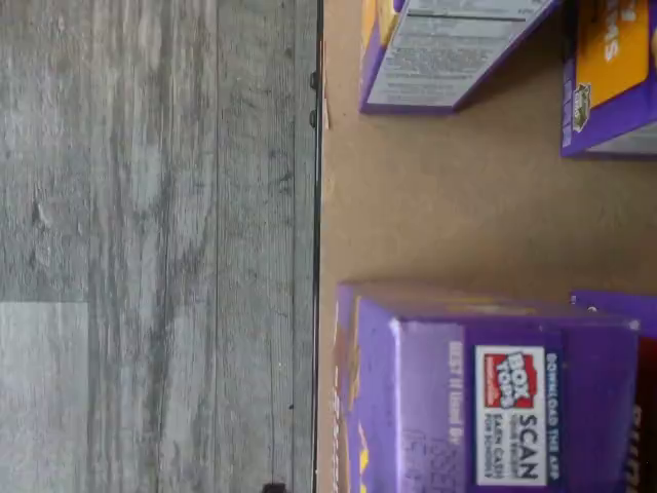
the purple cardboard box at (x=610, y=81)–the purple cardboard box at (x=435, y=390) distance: 20.7 centimetres.
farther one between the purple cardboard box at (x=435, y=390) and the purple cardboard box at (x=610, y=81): The purple cardboard box at (x=610, y=81).
